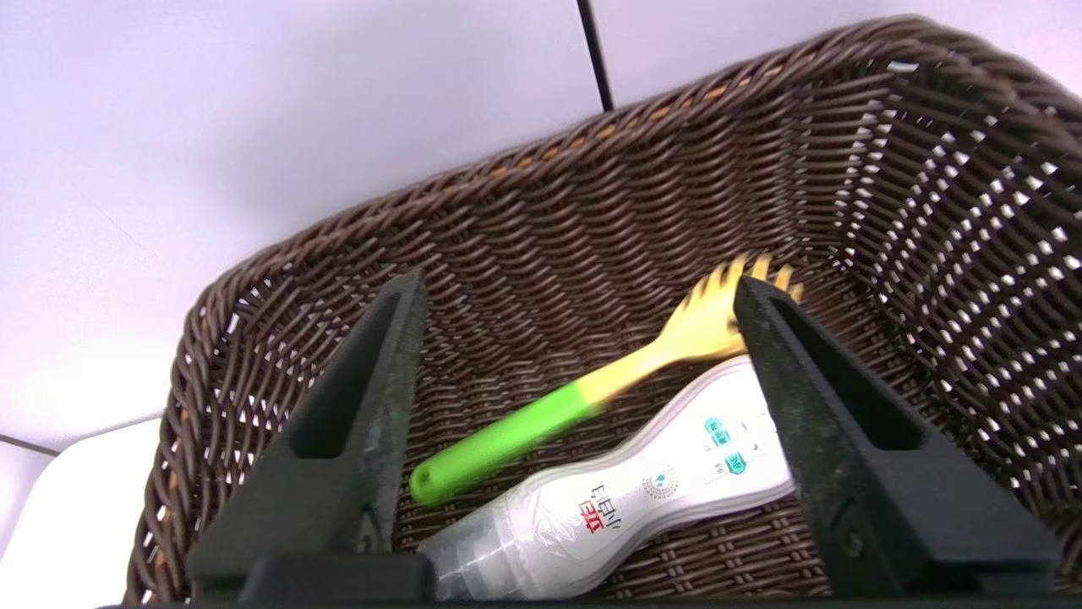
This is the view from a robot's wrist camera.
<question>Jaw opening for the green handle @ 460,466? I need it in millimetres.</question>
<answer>18 mm</answer>
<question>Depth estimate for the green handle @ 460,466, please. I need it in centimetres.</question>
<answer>23.9 cm</answer>
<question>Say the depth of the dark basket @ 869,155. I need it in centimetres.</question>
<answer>20.6 cm</answer>
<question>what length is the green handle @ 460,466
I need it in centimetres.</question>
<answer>8.7 cm</answer>
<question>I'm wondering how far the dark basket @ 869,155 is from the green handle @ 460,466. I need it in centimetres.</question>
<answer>20.8 cm</answer>
